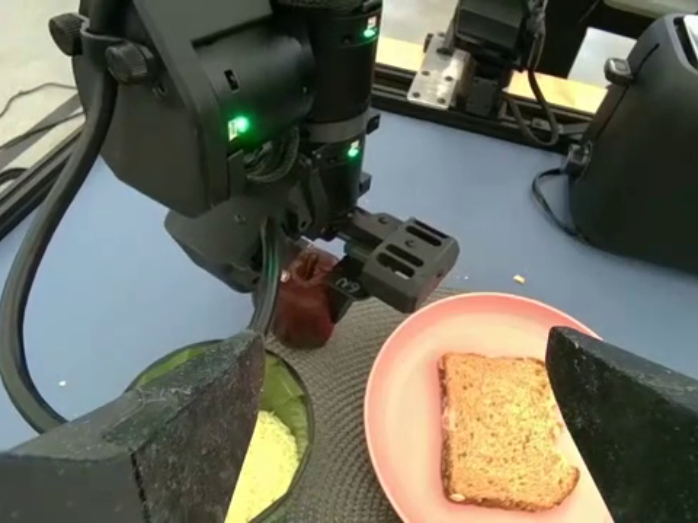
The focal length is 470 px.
| left-right and up-down from the tool axis to the brown toast slice at pixel (506, 471) | 0.074 m to the right, then 0.169 m down. |
| the brown toast slice at pixel (506, 471) ahead of fingertips along the gripper's pointing direction | 0.139 m. |
